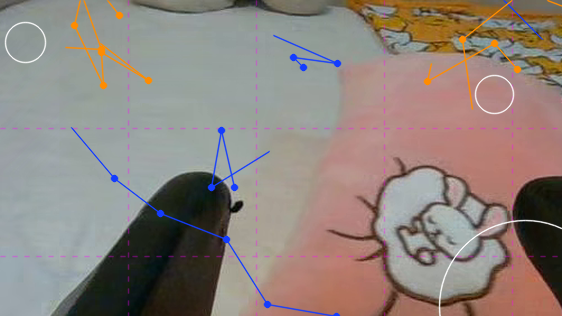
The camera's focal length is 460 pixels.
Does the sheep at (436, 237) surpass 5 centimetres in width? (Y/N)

Y

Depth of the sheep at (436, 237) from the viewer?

22.9 centimetres

